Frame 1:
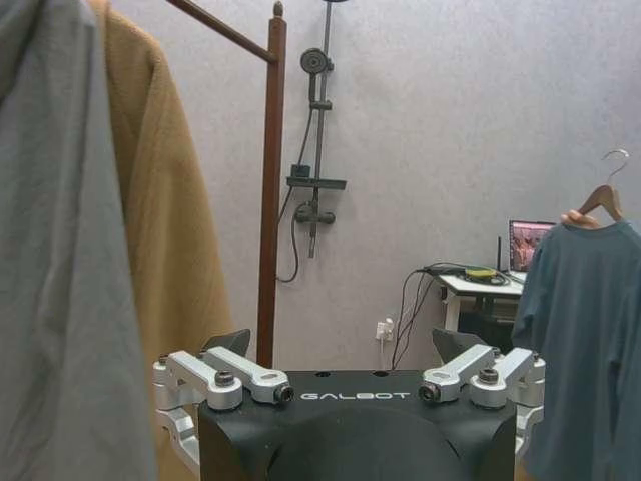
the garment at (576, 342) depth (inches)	38.3
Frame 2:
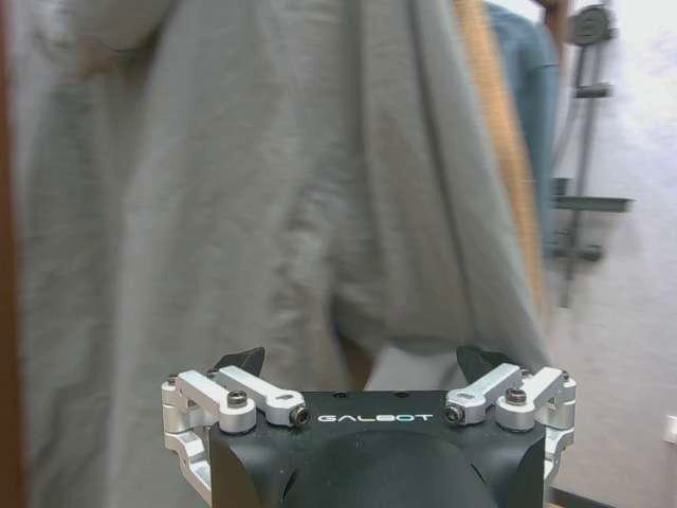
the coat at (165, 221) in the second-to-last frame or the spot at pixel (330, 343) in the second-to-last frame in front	coat at (165, 221) in the second-to-last frame
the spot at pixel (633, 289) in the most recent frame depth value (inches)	55.2
